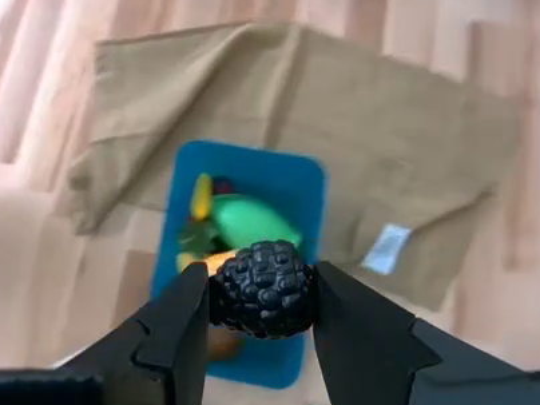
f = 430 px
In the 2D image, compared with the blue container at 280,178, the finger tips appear lower.
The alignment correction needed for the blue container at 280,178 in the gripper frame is 36 mm to the right and 51 mm down.
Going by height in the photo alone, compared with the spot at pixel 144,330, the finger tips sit higher.
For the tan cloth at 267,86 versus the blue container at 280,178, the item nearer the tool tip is the blue container.
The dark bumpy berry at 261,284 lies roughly 9 mm from the fingertips.
